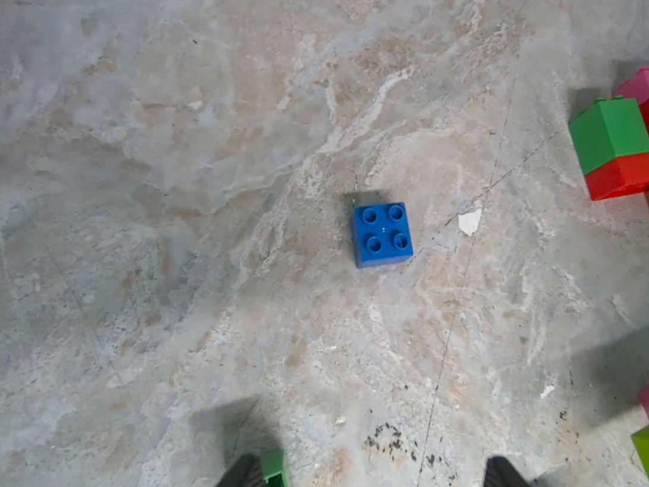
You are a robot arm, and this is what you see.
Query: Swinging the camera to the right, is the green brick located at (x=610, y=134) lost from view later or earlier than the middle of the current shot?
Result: later
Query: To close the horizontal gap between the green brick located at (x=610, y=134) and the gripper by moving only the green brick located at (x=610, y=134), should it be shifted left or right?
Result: left
